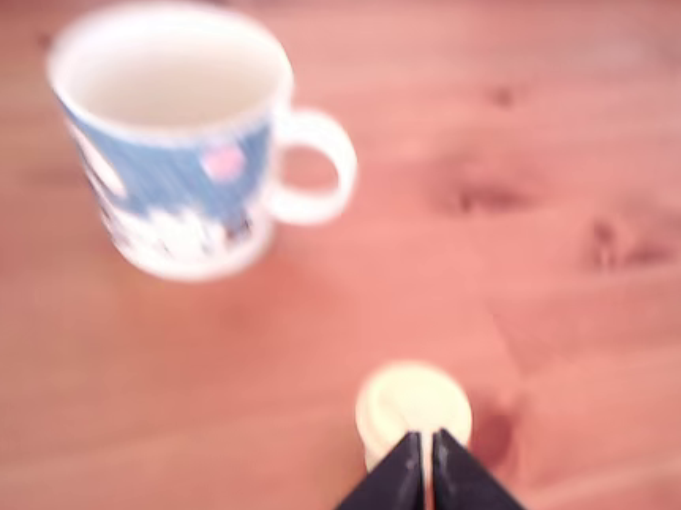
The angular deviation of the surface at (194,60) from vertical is 12 deg.
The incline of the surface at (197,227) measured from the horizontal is 84 deg.
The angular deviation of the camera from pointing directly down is 42 deg.
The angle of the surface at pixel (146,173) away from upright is 8 deg.
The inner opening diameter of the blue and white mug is 7.7 centimetres.
